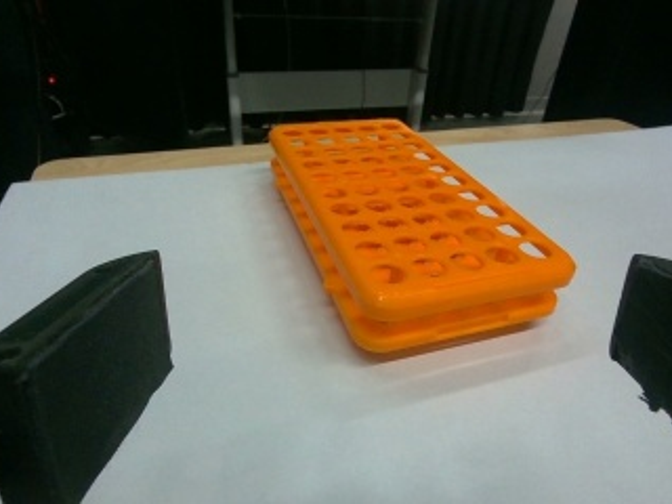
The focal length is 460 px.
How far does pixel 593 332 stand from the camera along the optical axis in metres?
0.268

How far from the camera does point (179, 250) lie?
318mm

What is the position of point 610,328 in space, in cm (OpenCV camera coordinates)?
(16.7, 4.7, 27.3)

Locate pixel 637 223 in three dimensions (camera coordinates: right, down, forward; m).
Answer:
(0.260, -0.025, 0.385)

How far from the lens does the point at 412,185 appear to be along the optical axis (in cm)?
31.1

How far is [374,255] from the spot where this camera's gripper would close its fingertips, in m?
0.131

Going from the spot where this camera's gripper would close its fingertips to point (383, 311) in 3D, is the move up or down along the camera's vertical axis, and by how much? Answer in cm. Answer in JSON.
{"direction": "down", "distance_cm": 2.0}

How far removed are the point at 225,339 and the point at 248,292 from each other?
4.0 centimetres

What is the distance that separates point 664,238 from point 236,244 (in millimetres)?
345

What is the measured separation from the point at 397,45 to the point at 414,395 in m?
2.170

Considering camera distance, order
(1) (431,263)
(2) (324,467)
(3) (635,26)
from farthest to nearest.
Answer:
(3) (635,26), (1) (431,263), (2) (324,467)

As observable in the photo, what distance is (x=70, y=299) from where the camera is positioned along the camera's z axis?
0.228 feet

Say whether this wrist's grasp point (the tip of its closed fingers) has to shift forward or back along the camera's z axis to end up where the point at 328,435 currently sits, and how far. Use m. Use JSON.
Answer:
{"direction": "forward", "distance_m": 0.092}

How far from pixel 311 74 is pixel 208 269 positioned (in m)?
1.596

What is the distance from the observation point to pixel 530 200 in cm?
41.0

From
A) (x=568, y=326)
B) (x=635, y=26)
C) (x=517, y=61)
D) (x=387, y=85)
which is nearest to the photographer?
(x=568, y=326)

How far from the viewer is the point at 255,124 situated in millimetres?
2205

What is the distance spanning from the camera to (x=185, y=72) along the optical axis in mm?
2036

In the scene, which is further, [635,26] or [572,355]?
[635,26]

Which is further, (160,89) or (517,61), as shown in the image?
(517,61)

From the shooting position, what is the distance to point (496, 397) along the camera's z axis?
226mm

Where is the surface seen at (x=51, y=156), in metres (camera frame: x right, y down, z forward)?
(-0.828, -0.279, 1.341)

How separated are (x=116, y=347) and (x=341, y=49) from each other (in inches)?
85.20

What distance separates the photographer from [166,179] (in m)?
0.407

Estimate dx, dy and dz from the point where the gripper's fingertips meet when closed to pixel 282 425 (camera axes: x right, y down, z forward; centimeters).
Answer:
(-3.7, 7.1, 9.5)

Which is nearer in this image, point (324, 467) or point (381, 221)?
point (324, 467)

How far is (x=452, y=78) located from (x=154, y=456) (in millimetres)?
2497
